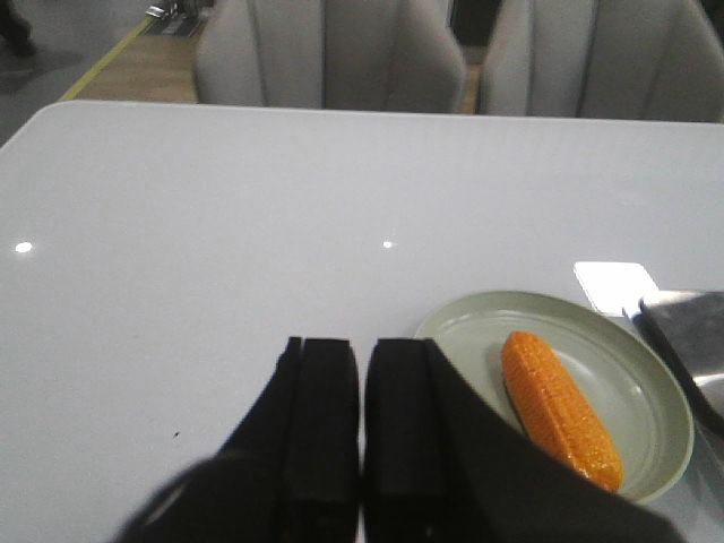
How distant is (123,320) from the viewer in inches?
18.54

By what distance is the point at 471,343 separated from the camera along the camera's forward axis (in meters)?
0.45

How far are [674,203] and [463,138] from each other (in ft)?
0.92

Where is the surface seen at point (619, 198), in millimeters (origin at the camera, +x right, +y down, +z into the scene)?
(312, -58, 680)

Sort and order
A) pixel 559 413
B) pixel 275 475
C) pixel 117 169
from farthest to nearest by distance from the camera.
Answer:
pixel 117 169 → pixel 559 413 → pixel 275 475

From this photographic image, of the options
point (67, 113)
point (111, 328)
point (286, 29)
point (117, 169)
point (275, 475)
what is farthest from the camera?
point (286, 29)

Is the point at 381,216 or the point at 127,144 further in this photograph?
the point at 127,144

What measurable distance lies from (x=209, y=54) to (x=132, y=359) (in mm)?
661

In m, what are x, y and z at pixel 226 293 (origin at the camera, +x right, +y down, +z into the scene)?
(-0.124, 0.043, 0.505)

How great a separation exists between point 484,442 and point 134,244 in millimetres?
539

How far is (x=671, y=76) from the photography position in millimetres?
1078

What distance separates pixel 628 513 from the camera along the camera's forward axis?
6.2 cm

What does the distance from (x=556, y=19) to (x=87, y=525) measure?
3.628 ft

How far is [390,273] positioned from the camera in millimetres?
540

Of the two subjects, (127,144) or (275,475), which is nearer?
(275,475)

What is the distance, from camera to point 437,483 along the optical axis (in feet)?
0.25

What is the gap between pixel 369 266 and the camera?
547 mm

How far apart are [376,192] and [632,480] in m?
0.40

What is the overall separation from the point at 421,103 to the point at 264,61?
0.31 m

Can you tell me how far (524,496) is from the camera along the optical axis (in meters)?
0.07

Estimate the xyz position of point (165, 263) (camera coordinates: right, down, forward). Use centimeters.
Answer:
(-19.0, 1.6, 53.5)

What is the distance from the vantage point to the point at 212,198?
24.83 inches

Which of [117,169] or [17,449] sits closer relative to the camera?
[17,449]
